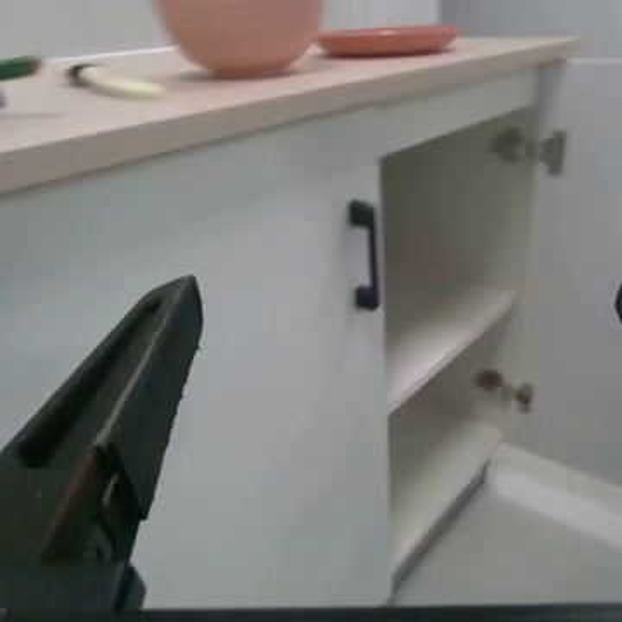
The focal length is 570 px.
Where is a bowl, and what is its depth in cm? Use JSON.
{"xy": [244, 37], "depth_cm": 44.0}
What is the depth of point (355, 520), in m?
0.647
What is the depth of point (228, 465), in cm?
45.1
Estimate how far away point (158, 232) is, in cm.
33.8
